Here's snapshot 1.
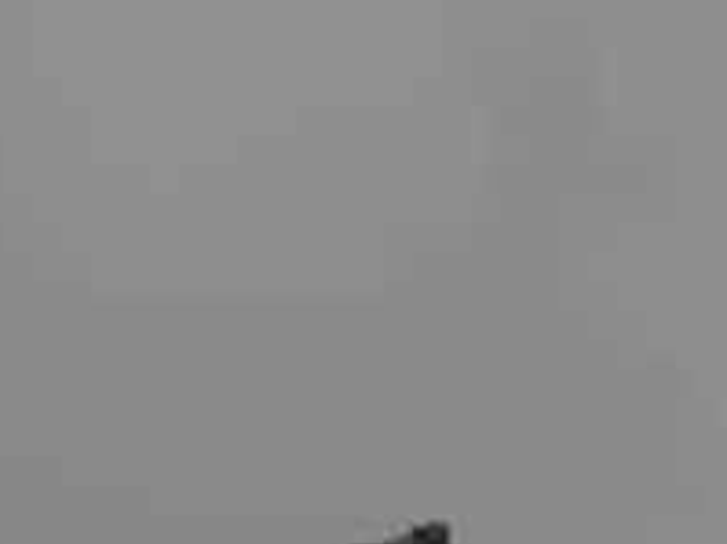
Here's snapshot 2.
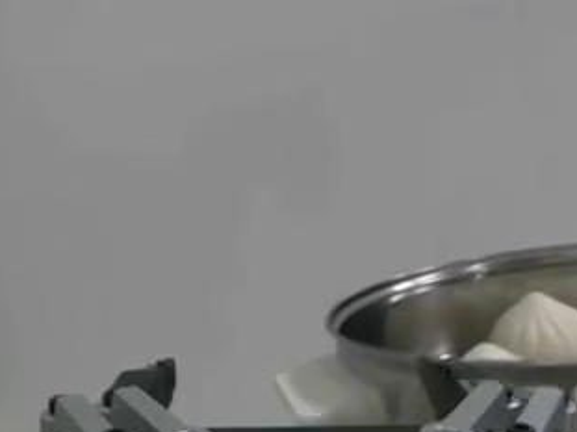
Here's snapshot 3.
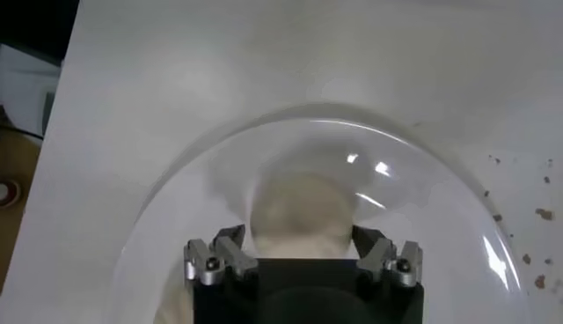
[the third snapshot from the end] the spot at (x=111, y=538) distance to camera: 675 mm
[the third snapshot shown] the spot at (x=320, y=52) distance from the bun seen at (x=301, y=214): 149 mm
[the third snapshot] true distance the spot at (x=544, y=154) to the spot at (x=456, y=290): 144 mm
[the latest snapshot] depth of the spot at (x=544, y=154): 252 mm
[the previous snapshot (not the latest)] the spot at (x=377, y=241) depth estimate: 682 mm
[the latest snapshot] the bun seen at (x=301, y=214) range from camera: 240 mm
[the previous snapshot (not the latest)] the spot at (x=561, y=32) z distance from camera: 709 mm
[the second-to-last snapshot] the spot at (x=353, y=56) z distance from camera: 664 mm
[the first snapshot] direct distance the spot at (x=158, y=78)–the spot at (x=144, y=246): 87 mm
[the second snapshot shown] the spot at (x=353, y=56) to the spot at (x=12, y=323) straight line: 454 mm
